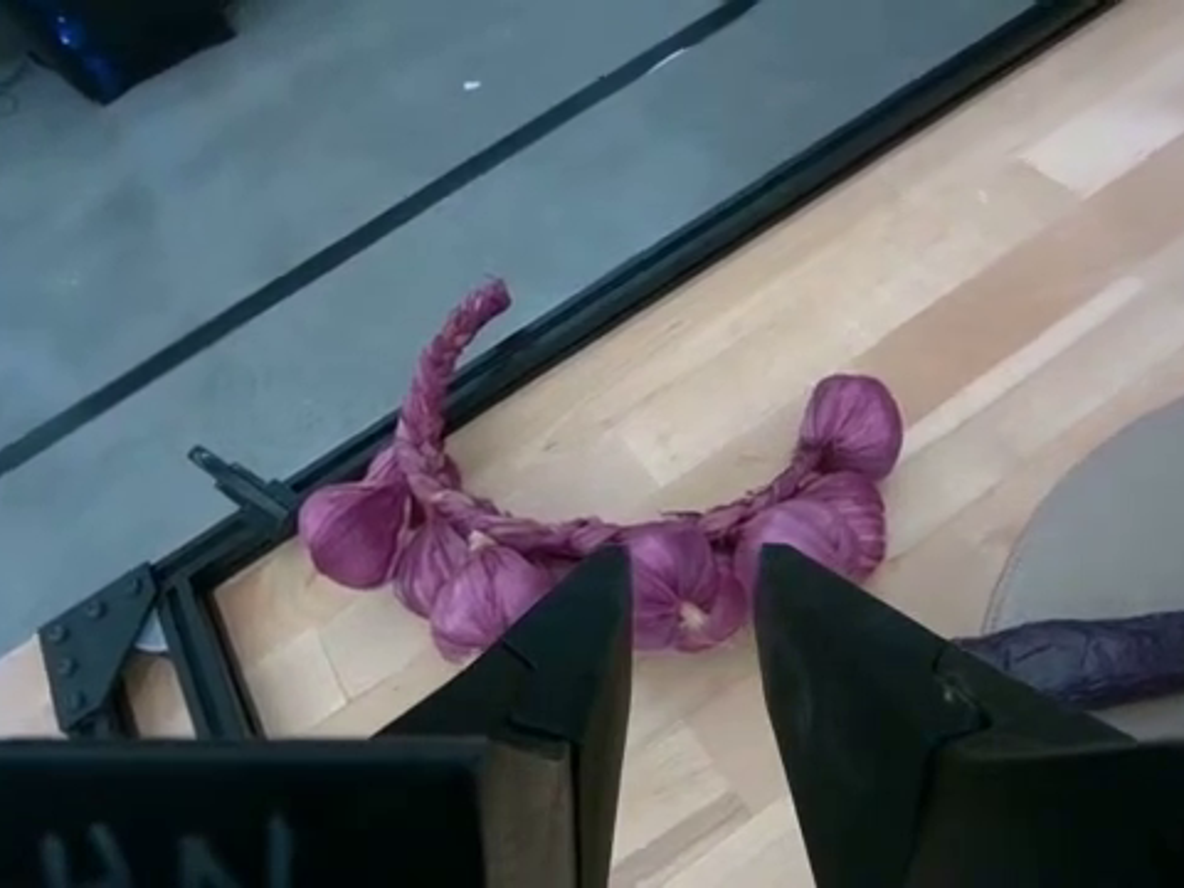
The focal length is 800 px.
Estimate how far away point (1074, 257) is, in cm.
41.8
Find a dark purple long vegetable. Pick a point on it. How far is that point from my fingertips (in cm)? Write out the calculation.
Where the fingertips would meet: at (684, 591), depth ≈ 11.0 cm
Dark purple long vegetable: at (1101, 664), depth ≈ 29.6 cm
Ahead = object depth - fingertip depth = 29.6 - 11.0 = 18.6 cm
Right of the fingertips ≈ 17.4 cm
Down from the fingertips ≈ 6.1 cm
Total distance = sqrt(ahead^2 + right^2 + down^2) = sqrt(18.6^2 + 17.4^2 + 6.1^2) = 26.2 cm
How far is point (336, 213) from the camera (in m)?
1.995
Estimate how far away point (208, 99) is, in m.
2.392
